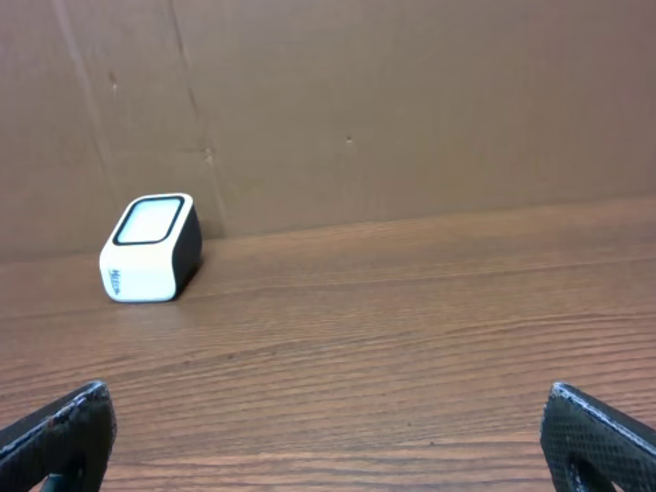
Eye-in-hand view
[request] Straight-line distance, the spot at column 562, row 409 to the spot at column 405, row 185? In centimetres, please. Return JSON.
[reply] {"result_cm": 54}
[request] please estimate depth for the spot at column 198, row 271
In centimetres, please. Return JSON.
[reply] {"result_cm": 56}
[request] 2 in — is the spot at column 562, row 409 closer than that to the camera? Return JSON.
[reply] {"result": false}
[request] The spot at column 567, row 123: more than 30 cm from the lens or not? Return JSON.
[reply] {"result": true}
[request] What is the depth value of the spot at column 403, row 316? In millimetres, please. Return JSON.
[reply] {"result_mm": 420}
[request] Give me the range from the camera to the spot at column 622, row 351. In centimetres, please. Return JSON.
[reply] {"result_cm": 34}
